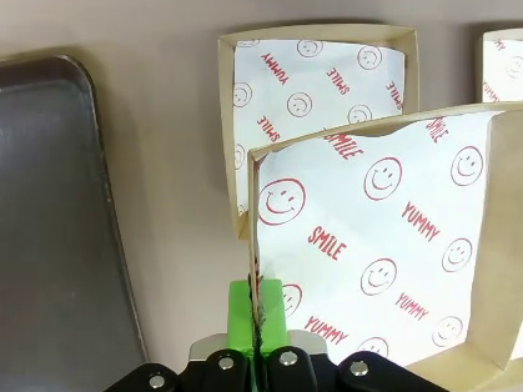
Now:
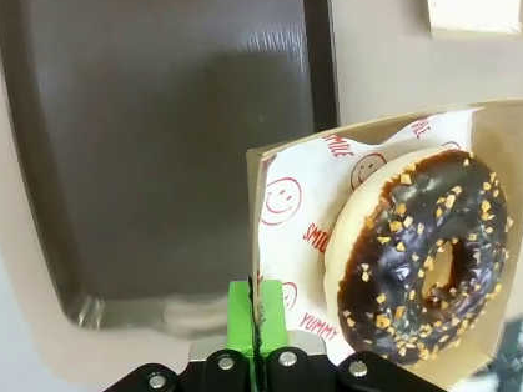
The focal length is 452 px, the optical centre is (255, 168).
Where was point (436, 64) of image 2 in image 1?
hidden
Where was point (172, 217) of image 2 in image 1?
[17, 360]
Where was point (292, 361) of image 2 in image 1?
on the gripper
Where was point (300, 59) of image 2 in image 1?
[100, 245]
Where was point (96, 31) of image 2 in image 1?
out of view
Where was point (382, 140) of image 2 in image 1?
moved
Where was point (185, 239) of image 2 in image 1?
[30, 377]
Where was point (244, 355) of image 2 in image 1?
on the gripper
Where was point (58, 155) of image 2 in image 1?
out of view
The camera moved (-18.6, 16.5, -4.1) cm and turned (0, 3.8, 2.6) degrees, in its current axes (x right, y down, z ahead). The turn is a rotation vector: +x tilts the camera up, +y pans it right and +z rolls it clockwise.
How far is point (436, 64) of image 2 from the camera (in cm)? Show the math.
Match in image 1: hidden, so can't triangulate
Depth by eye ≈ 39.7 cm
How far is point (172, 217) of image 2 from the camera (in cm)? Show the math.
Match in image 1: (17, 360)
Lens distortion: too large to triangulate
Depth by eye ≈ 41.9 cm
